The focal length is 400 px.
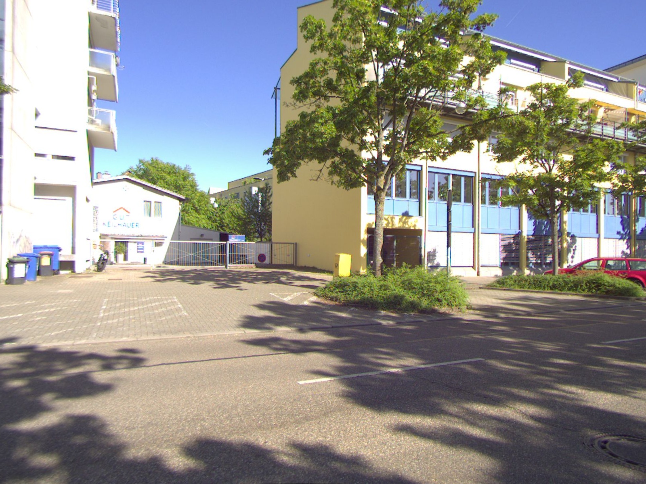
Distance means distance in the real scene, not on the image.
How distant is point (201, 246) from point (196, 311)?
3206cm

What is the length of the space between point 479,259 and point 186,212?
35325mm

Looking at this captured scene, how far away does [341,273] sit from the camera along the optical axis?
47.1ft

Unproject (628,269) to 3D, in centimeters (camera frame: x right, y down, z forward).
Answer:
(1251, 108, 1692)

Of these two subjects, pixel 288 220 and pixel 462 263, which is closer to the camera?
pixel 462 263

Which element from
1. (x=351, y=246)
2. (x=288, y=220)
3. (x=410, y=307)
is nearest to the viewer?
(x=410, y=307)

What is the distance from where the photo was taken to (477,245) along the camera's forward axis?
79.6ft

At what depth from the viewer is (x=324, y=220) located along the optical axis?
24.1 metres

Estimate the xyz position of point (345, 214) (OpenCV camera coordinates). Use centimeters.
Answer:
(117, -146, 2192)

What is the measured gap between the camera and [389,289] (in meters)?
11.4

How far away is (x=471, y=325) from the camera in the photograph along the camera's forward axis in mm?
8980

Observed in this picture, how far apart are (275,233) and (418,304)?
22189mm

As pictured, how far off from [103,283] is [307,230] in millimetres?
14341

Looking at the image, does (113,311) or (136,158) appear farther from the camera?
(136,158)

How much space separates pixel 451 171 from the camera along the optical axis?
23758mm

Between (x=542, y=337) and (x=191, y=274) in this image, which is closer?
(x=542, y=337)

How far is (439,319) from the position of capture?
32.5ft

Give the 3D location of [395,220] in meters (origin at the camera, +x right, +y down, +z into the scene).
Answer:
(3.88, -1.15, 21.62)

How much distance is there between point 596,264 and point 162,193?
3371cm

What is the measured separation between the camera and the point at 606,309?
1243cm

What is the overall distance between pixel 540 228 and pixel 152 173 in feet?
132

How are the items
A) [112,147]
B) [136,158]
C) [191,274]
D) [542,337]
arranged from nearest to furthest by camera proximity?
[542,337] → [191,274] → [112,147] → [136,158]

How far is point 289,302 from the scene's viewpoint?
1138 centimetres
